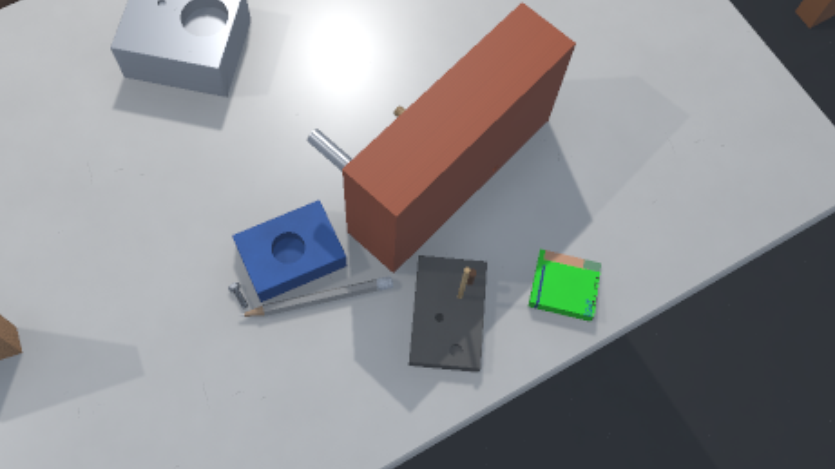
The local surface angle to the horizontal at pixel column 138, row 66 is 90 degrees.
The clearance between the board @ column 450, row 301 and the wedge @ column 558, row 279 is 4 cm.
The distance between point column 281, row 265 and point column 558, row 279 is 24 cm.
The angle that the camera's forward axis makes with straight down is 23 degrees.
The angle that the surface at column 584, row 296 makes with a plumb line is 76 degrees.
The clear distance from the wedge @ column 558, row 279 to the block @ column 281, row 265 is 16 cm.
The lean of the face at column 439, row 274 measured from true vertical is 90 degrees.
